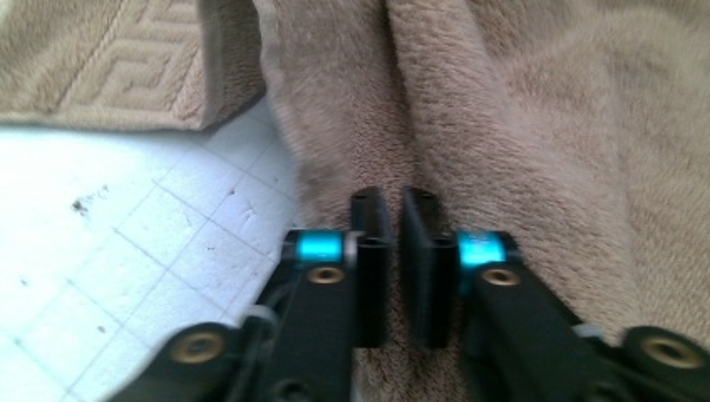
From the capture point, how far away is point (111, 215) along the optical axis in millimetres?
119

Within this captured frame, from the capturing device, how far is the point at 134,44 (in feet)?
0.472

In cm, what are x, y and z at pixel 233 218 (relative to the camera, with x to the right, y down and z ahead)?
(-3.9, 0.6, 11.8)

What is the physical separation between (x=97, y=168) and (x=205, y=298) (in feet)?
0.211

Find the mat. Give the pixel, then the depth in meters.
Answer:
(126, 218), 0.119 meters

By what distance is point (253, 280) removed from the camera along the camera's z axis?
4.29 inches

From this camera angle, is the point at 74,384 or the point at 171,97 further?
the point at 171,97

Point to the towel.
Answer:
[543, 126]

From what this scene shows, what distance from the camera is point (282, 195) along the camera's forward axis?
11.6 centimetres

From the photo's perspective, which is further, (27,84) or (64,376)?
(27,84)

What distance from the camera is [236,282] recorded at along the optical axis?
10.9 cm

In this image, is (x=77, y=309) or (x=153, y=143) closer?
(x=77, y=309)

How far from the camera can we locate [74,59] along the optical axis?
14.0cm

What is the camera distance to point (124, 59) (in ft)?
0.465

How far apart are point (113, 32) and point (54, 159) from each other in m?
0.056

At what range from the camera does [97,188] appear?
0.406 feet

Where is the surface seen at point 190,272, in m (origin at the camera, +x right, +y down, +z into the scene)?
(-0.050, 0.022, 0.111)

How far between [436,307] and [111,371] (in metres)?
0.091
